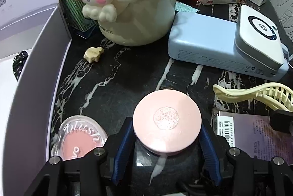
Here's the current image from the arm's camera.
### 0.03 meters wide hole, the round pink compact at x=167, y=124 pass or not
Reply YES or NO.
NO

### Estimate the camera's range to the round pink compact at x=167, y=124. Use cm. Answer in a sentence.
In this image, the depth of the round pink compact at x=167, y=124 is roughly 11 centimeters.

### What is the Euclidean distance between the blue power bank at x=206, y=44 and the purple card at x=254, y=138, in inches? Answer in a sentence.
The direct distance between the blue power bank at x=206, y=44 and the purple card at x=254, y=138 works out to 4 inches.

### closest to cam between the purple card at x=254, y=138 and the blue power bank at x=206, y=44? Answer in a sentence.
Out of the purple card at x=254, y=138 and the blue power bank at x=206, y=44, closest to the camera is the purple card.

